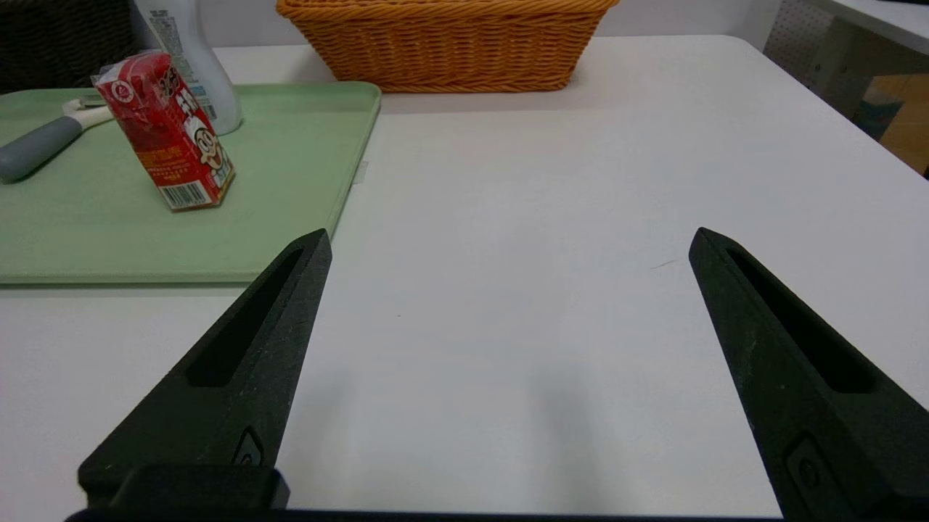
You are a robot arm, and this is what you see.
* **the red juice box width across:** 2.1 in
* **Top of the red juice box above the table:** 3.7 in
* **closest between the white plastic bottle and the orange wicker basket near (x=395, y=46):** The white plastic bottle
